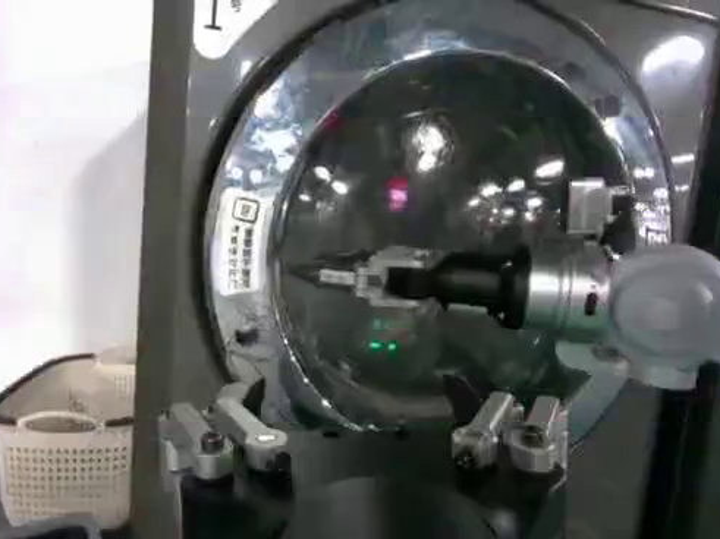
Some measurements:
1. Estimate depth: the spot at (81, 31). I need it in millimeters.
1152 mm
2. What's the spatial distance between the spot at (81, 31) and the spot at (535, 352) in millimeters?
1255 mm
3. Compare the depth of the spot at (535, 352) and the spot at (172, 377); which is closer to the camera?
The spot at (172, 377)
